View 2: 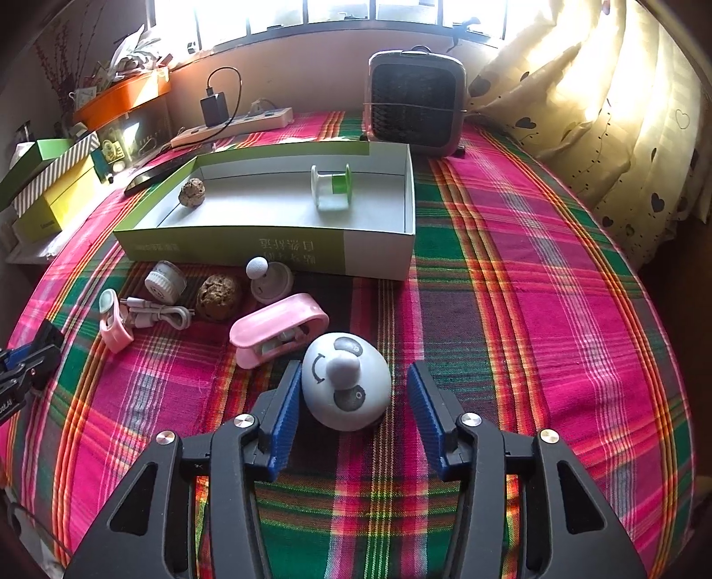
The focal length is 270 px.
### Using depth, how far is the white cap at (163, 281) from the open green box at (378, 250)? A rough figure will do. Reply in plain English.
approx 13 cm

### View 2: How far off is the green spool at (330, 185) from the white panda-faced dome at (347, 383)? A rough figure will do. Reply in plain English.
Just about 15 cm.

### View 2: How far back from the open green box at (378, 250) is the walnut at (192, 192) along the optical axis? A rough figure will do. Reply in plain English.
I'd say 7 cm.

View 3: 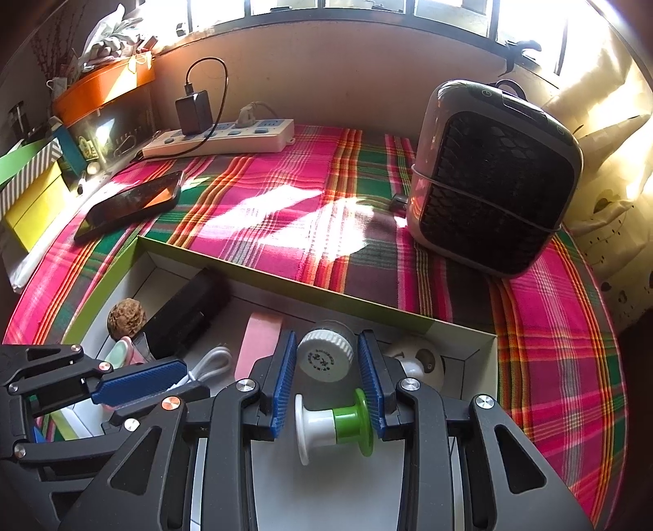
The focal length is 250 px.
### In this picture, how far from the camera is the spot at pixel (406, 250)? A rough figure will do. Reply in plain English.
Roughly 18 cm.

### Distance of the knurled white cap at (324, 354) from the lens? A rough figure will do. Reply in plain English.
I'd say 11 cm.

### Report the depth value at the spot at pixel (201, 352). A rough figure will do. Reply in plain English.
About 13 cm from the camera.

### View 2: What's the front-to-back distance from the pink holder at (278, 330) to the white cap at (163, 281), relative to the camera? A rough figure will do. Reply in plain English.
The white cap at (163, 281) is farther by 2 cm.

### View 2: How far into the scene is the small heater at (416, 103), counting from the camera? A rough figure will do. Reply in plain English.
The small heater at (416, 103) sits about 24 cm away.

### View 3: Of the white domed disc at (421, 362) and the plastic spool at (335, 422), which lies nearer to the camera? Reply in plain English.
The plastic spool is nearer.

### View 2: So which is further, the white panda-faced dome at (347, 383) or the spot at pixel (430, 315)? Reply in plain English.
The spot at pixel (430, 315), I'd say.

